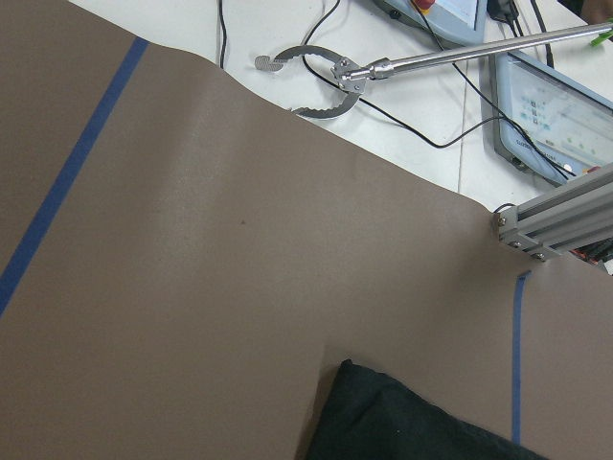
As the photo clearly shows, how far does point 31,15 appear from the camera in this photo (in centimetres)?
31.7

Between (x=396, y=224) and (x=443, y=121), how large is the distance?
0.310 metres

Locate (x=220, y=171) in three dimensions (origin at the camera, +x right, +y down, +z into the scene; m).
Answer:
(-0.066, -0.047, 0.341)

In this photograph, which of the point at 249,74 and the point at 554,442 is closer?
the point at 554,442

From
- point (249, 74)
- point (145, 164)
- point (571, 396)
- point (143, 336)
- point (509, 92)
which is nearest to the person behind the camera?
point (143, 336)

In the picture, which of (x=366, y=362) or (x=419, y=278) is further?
(x=419, y=278)

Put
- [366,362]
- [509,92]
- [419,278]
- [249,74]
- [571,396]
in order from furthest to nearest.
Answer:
[509,92] → [249,74] → [571,396] → [419,278] → [366,362]

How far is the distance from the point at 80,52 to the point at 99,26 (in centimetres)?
2.9

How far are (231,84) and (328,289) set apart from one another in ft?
0.613

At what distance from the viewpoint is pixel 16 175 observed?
279 millimetres

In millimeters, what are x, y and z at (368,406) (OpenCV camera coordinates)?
(45, 128, 327)

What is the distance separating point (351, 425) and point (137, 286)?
17.7 cm

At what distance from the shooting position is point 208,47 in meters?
0.509

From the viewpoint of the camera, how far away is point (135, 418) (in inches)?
10.37

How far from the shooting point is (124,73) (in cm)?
33.3

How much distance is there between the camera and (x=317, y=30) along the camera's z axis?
23.37 inches

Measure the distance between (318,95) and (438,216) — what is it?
9.07 inches

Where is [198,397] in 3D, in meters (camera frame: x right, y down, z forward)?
(-0.069, 0.104, 0.282)

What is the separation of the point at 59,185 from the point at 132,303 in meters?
0.090

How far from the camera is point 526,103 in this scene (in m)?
0.698

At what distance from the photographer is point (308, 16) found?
595mm

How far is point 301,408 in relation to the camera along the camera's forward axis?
0.309 m

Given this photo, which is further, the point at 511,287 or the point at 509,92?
the point at 509,92
